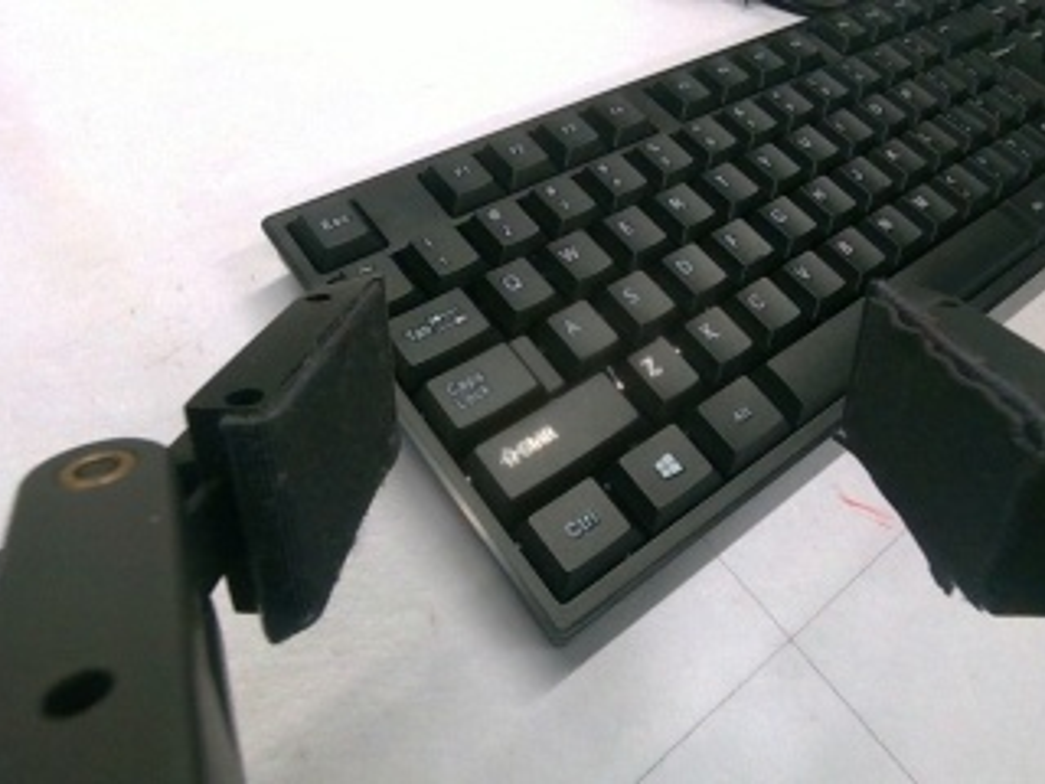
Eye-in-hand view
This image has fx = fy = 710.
- The Shift key seen at (546,449) — real length?
Options: 3.8 centimeters | 2.3 centimeters
- 3.8 centimeters
- What's the z-distance of the keyboard seen at (625,253) from the camera?
Options: 34.8 centimeters | 18.7 centimeters
- 18.7 centimeters
- What's the actual width across the Shift key seen at (546,449)?
- 1.6 centimeters
- Range to the Shift key seen at (546,449)?
Options: 5.5 centimeters | 15.2 centimeters | 9.1 centimeters | 25.4 centimeters
- 15.2 centimeters
